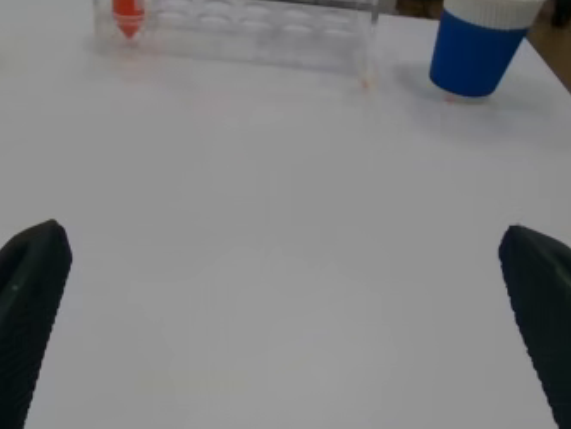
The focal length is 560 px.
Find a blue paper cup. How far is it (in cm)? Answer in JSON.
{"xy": [485, 19], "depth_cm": 42.8}
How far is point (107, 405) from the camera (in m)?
0.249
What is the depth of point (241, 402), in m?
0.257
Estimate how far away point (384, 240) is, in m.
0.346
